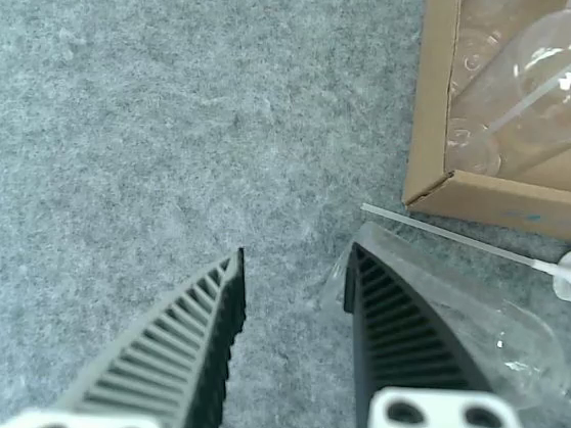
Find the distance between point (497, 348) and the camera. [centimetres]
19.5 cm
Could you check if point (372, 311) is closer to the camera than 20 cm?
yes
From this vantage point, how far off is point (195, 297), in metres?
0.113 m
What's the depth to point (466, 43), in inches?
8.6 in
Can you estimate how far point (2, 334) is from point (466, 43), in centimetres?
24.5 cm
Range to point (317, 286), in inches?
7.8 in
